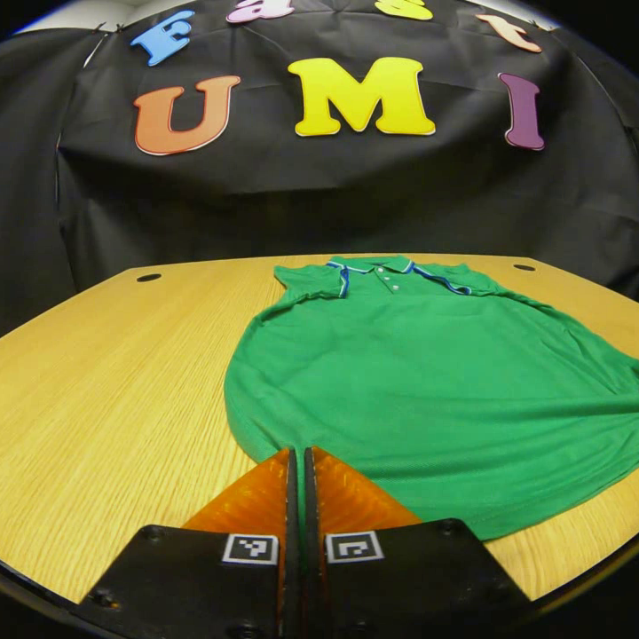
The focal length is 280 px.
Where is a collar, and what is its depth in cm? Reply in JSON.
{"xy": [362, 264], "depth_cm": 44.8}
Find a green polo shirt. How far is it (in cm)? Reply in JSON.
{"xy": [406, 366], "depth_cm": 21.0}
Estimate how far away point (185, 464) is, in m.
0.138
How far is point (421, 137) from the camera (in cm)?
45.0
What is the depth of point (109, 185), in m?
0.565
